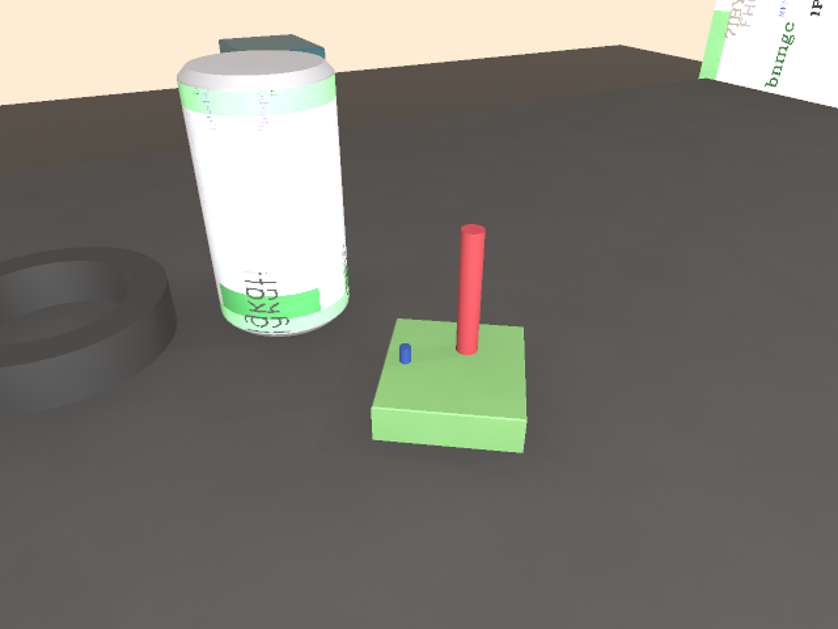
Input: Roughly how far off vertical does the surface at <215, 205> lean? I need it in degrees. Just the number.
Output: 0
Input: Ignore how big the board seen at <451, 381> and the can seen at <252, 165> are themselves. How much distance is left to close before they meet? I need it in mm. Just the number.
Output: 37
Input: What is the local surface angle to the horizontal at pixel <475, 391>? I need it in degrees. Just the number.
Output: 0
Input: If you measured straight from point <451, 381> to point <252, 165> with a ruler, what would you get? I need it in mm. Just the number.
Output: 120
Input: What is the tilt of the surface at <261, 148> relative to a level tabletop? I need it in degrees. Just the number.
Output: 90
